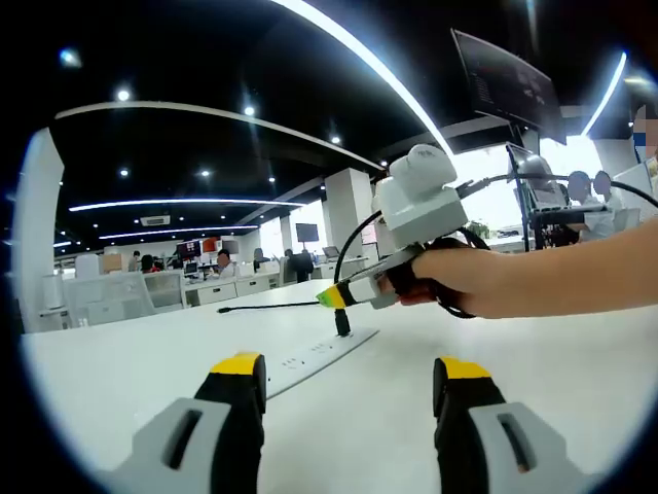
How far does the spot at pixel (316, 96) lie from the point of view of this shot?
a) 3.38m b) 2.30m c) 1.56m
b
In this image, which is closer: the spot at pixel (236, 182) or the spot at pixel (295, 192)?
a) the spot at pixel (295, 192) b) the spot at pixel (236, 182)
b
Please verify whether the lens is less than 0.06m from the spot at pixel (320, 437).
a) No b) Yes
a
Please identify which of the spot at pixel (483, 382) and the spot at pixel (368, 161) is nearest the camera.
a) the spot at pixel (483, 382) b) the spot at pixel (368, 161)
a
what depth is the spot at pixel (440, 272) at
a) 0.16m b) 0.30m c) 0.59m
a
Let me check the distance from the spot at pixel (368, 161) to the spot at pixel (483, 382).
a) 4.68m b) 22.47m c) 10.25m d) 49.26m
a
